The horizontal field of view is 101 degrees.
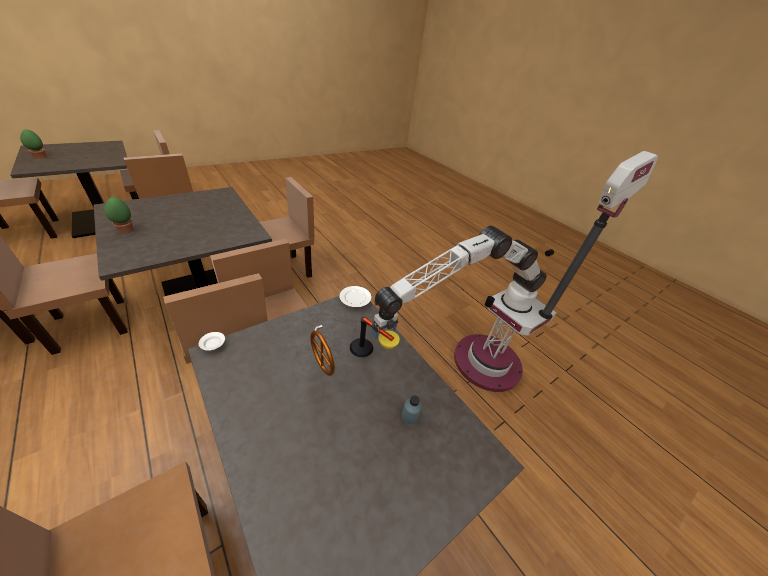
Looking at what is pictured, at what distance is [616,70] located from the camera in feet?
12.923

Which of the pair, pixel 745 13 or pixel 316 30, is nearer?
pixel 745 13

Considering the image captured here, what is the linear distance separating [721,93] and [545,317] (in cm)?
354.6

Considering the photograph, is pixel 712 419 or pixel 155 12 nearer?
pixel 712 419

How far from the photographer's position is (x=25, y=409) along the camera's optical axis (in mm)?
1963

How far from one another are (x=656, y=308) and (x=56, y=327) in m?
5.711

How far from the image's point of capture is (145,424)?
77.65 inches

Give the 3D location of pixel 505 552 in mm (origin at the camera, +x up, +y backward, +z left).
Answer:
(-1408, -1674, -647)

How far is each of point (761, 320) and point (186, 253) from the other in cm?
583.6

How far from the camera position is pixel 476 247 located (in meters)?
1.436

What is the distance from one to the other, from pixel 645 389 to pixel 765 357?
1.649 metres

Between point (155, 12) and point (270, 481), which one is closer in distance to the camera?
point (270, 481)

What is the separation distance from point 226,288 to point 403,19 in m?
6.454

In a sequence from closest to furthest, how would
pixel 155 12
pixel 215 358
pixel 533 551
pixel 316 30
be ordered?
pixel 215 358
pixel 533 551
pixel 155 12
pixel 316 30

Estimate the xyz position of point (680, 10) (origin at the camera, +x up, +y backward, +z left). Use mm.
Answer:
(2972, -3368, -3175)

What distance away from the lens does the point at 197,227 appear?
2.418 m

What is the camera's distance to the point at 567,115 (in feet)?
14.840

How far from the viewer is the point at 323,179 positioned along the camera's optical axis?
5334 mm

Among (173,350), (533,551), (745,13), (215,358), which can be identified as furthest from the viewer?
(745,13)

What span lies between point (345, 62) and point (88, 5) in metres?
3.437

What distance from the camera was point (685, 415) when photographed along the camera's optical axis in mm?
2468

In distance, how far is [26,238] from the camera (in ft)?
10.676

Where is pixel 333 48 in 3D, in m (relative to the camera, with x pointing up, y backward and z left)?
(4.073, -5.349, 0.859)
